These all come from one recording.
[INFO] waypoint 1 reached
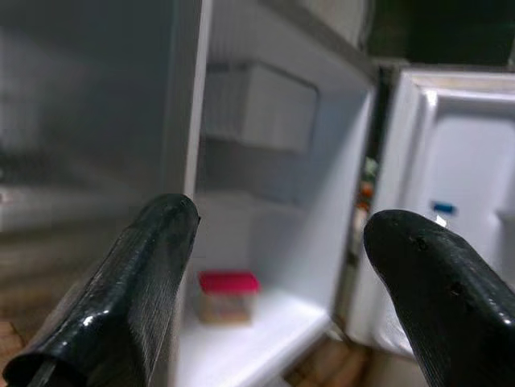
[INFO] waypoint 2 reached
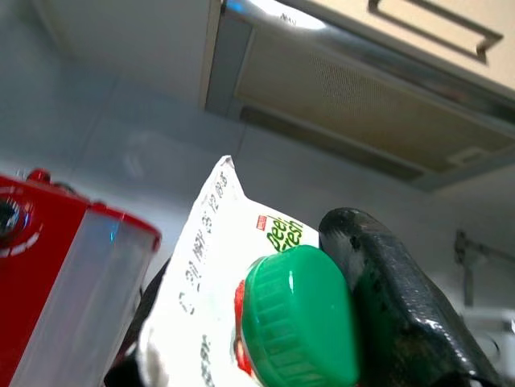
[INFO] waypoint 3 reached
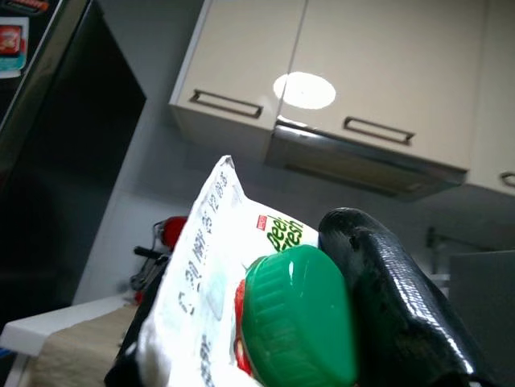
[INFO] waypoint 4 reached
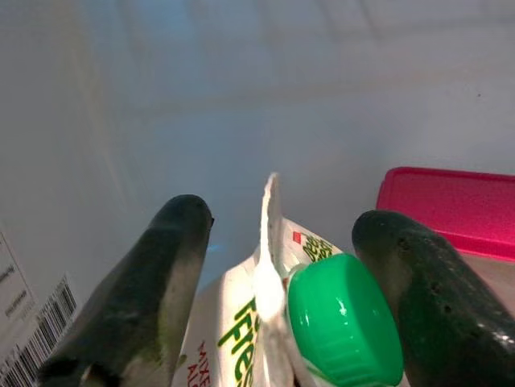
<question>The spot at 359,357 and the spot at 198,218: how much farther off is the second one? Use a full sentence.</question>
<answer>Subtracting the depth of the spot at 359,357 from that of the spot at 198,218 gives 2.1 centimeters.</answer>
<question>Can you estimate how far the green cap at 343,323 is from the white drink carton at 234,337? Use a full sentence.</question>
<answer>The 3D distance between the white drink carton at 234,337 and the green cap at 343,323 comes to 3.1 centimeters.</answer>
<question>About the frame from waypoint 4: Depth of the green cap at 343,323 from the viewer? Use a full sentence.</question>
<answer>The camera is separated from the green cap at 343,323 by 6.9 centimeters.</answer>
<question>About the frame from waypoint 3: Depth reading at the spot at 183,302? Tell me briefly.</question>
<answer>The depth of the spot at 183,302 is 6.8 centimeters.</answer>
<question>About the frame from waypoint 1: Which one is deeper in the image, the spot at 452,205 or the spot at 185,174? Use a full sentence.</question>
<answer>Of the spot at 185,174 and the spot at 452,205, the one with the larger depth is the spot at 452,205.</answer>
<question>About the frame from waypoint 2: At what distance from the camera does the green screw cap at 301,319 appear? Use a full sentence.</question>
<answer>The range from the camera to the green screw cap at 301,319 is 5.8 centimeters.</answer>
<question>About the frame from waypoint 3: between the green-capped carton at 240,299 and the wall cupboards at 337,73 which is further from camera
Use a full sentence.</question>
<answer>Looking at the green-capped carton at 240,299 and the wall cupboards at 337,73, the one further back is the wall cupboards.</answer>
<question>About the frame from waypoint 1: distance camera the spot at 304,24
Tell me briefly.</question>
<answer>The spot at 304,24 sits 32.3 centimeters from the camera.</answer>
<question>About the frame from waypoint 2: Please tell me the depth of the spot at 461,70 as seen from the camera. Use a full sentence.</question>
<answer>In camera coordinates, the spot at 461,70 has a depth of 43.3 centimeters.</answer>
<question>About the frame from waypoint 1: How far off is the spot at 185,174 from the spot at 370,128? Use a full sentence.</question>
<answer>Going straight from the spot at 370,128 to the spot at 185,174 covers 35.4 centimeters.</answer>
